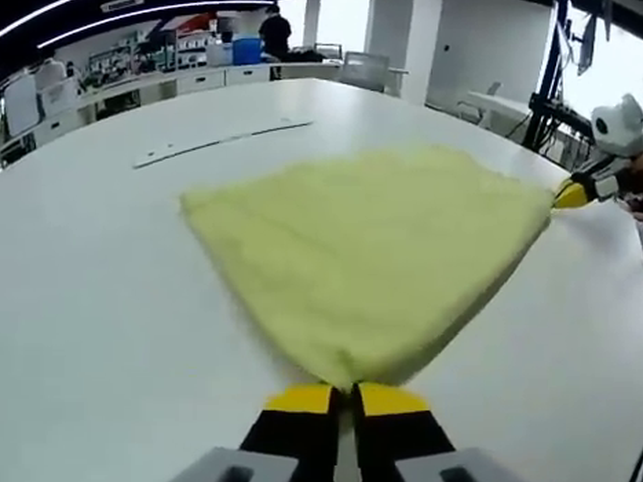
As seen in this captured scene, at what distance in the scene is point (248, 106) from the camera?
57.6cm

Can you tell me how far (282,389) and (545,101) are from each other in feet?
3.24

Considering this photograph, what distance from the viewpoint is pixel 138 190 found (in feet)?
0.88

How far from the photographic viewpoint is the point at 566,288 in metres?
0.18

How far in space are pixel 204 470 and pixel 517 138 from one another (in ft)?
8.32

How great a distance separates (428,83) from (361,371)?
5778 mm

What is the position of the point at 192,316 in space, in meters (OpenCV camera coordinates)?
(-0.074, 0.041, 0.150)

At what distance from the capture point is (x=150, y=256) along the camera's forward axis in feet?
0.62

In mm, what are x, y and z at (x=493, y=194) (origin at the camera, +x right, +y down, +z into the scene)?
(189, -54, 280)

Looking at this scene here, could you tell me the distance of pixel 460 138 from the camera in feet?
1.63

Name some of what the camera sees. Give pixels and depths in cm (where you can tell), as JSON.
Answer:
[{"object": "white round table", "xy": [54, 307]}, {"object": "pale yellow garment", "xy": [364, 248], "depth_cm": 19.6}, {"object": "thin pale strip", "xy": [219, 143], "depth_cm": 37.6}]

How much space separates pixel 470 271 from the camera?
0.595ft

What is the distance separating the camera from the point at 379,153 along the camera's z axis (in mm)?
353

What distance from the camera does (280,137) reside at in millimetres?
404

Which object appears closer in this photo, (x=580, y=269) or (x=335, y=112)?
(x=580, y=269)

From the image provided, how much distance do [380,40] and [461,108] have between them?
2298 mm

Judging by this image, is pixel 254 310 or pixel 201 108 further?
pixel 201 108

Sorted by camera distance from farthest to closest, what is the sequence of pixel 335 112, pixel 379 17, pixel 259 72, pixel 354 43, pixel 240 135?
pixel 354 43 → pixel 379 17 → pixel 259 72 → pixel 335 112 → pixel 240 135
